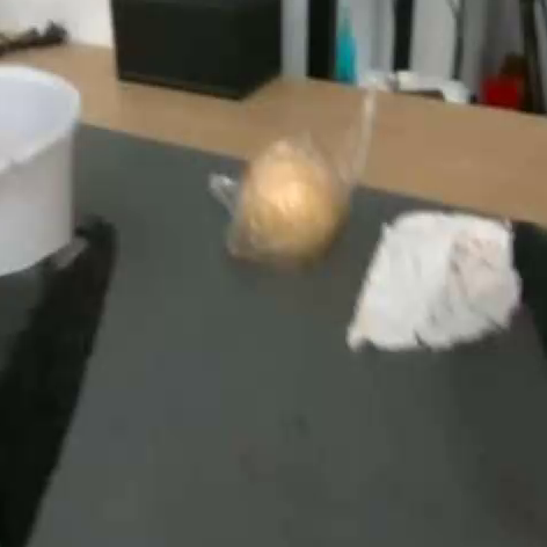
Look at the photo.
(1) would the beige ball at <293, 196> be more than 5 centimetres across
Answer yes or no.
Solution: Yes
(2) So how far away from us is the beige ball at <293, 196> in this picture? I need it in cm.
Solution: 40.5 centimetres
